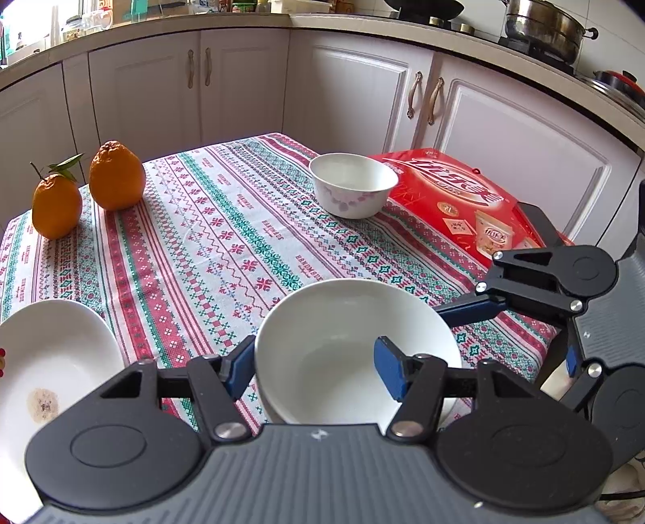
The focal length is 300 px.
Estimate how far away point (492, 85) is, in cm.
53.9
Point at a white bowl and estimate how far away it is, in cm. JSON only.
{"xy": [348, 195], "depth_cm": 32.1}
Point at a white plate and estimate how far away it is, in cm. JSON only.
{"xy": [70, 346], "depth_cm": 18.1}
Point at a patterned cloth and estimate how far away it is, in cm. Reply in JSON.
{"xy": [184, 273], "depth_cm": 27.3}
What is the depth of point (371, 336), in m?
0.18
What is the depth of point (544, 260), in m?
0.15
